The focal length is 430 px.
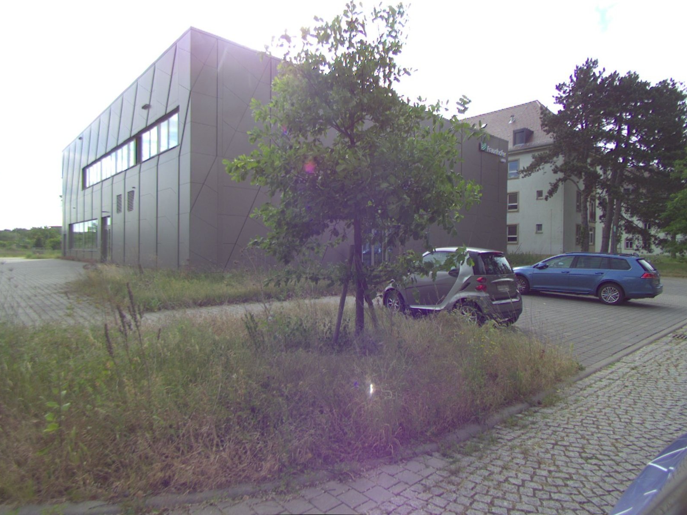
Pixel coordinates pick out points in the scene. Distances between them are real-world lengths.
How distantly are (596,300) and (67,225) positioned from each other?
39.7m

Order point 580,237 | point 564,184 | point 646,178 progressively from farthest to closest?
point 580,237 → point 564,184 → point 646,178

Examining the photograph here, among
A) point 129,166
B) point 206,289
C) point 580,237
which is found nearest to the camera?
point 206,289

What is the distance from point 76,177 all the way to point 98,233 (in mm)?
8571

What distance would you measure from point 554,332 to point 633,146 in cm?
3503

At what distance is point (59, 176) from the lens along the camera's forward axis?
38672mm

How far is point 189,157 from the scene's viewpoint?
1721 centimetres

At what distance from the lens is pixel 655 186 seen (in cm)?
3674

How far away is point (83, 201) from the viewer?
31.9m

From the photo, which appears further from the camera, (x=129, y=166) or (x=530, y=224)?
(x=530, y=224)

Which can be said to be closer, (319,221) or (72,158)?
(319,221)

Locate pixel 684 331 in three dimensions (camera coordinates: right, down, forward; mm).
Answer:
(6822, 1439, 9004)

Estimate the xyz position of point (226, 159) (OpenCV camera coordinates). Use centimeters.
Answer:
(-151, -122, 540)

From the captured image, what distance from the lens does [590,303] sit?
1263cm

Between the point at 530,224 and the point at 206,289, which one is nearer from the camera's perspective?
the point at 206,289

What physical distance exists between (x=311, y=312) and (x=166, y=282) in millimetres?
5011

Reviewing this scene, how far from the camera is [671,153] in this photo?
3522cm

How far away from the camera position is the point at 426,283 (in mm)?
8957

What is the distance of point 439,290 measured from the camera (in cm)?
736

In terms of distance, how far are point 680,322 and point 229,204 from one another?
15.6 m

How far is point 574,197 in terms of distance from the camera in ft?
150

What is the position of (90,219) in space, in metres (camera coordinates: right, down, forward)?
(-18.94, -2.73, 30.76)

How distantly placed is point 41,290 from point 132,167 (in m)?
12.6
